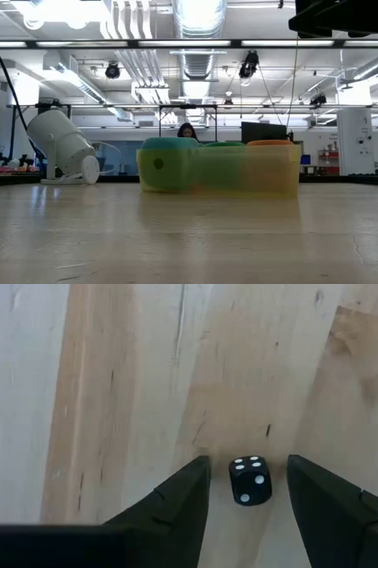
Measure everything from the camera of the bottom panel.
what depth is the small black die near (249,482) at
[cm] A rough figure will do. 11 cm
